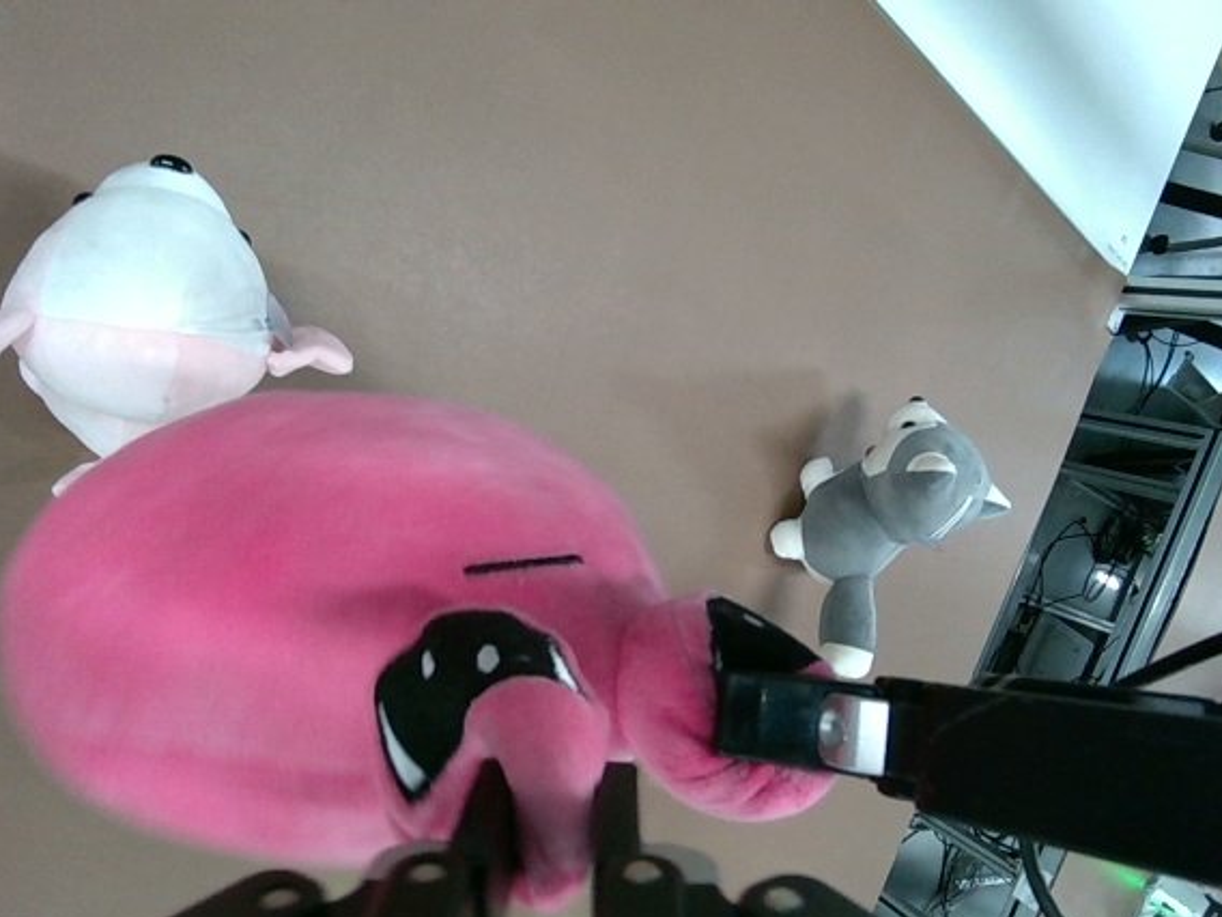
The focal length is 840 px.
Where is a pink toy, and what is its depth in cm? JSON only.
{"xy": [308, 603], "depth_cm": 20.4}
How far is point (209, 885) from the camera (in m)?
0.59
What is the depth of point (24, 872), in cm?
51.7
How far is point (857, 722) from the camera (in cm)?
25.2
